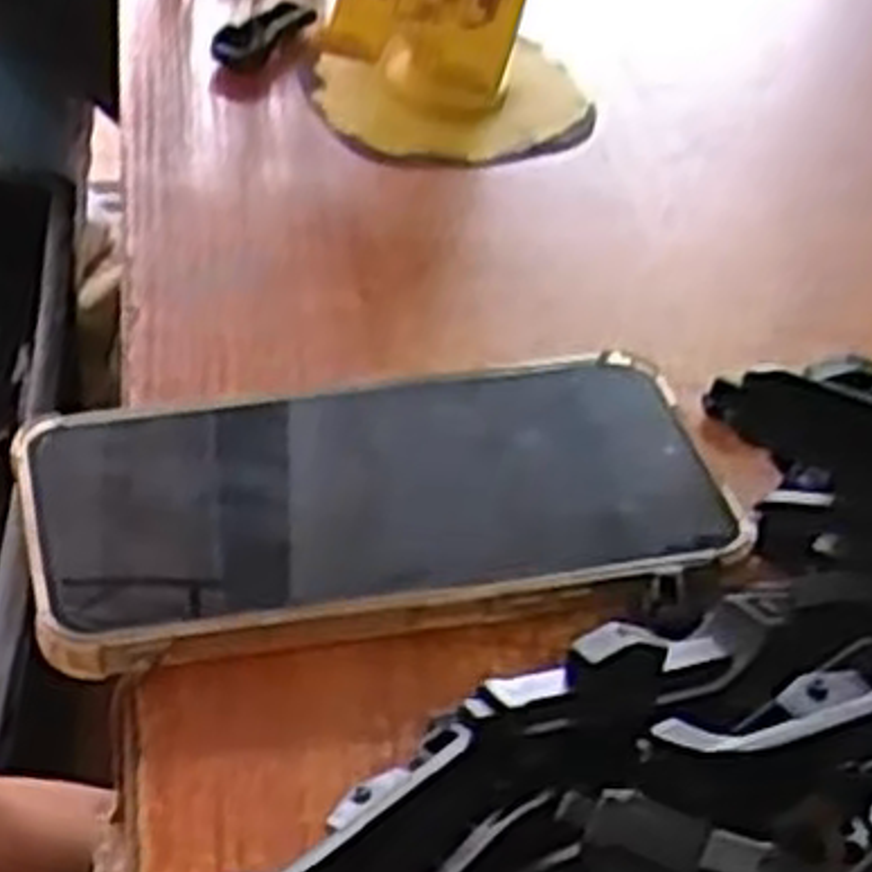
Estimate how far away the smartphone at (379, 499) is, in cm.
38.9
